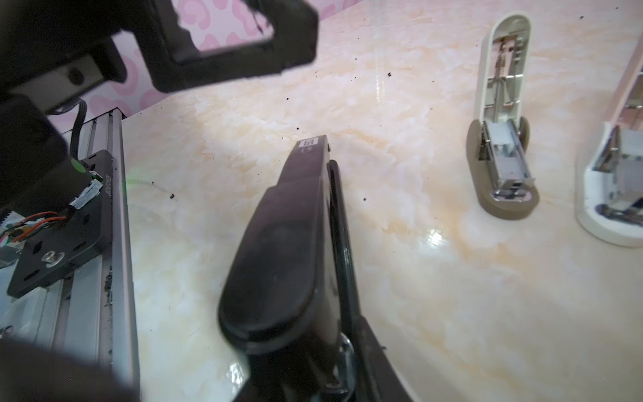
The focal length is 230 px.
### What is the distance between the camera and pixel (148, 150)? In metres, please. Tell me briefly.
Pixel (148, 150) sits 0.299 metres from the camera.

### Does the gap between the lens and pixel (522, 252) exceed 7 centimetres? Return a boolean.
true

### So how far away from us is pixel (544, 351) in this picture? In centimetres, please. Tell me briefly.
The estimated depth of pixel (544, 351) from the camera is 9.1 centimetres.

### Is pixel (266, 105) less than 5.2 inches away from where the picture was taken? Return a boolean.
false

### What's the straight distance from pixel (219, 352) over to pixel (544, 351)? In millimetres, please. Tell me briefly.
Pixel (219, 352) and pixel (544, 351) are 147 millimetres apart.

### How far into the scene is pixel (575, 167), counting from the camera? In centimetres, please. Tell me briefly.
Pixel (575, 167) is at a depth of 13.9 centimetres.

